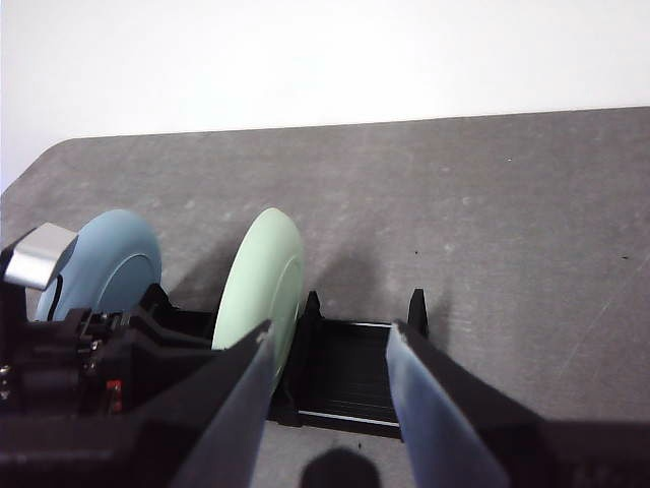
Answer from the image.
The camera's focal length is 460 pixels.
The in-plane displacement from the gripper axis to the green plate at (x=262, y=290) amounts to 5.4 cm to the left and 8.9 cm down.
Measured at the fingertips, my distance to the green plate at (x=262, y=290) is 22.5 cm.
